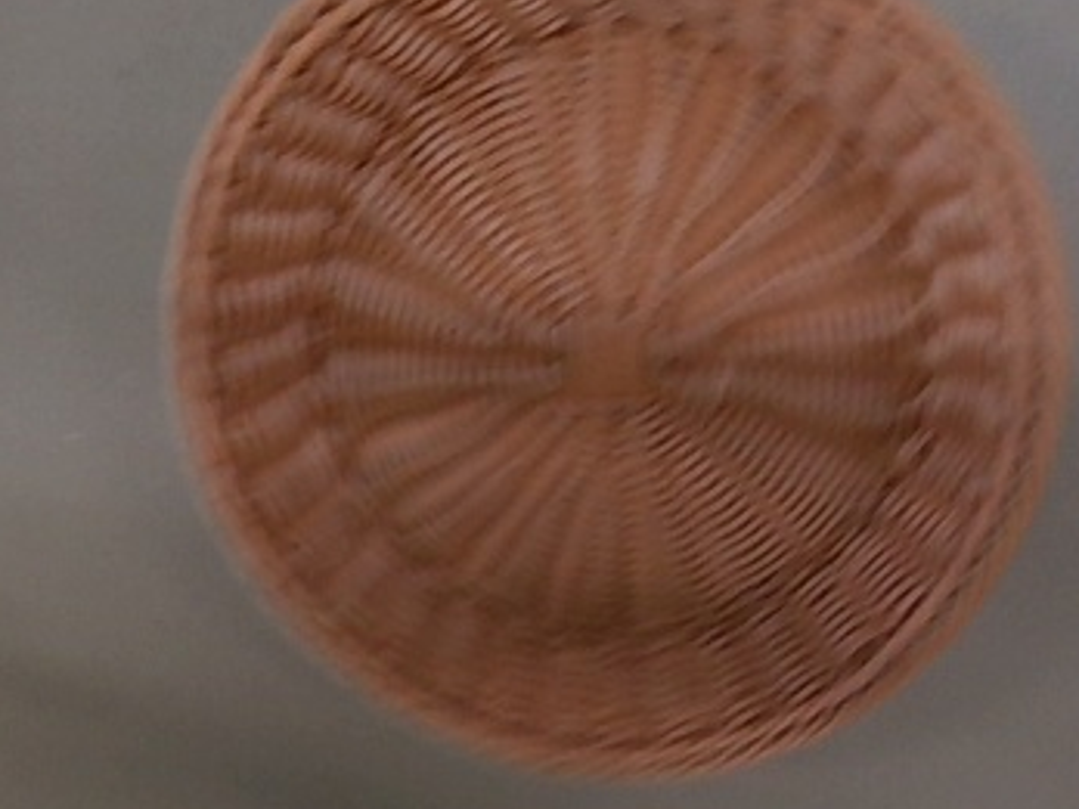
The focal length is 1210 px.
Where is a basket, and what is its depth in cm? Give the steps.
Location: (618, 317)
Edges: (172, 330), (1065, 330)
Size in the image = 1065 - 172 = 893 px
True size ~ 28.7 cm
Distance = focal length * true size / size in the image = 1210 * 28.7 / 893 = 38.9 cm
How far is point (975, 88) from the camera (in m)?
0.35
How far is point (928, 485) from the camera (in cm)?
41.7
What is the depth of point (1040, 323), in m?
0.37
